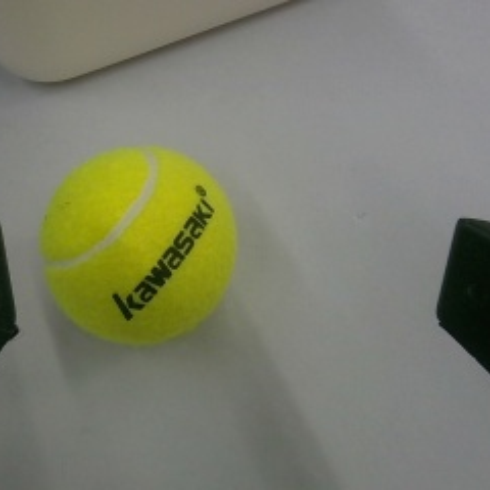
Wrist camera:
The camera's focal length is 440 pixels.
Input: The tennis ball located at (x=137, y=229) — how wide is it in reality? [centimeters] Digits only.
Output: 6.0
Input: distance camera the tennis ball located at (x=137, y=229)
[centimeters] Digits only.
Output: 12.3
